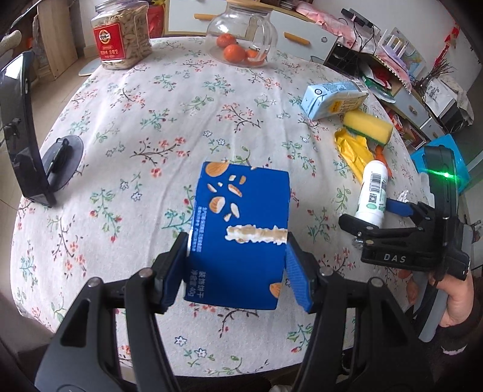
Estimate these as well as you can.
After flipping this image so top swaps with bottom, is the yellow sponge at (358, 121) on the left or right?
right
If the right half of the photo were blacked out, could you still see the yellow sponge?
no
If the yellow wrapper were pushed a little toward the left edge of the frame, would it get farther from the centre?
no
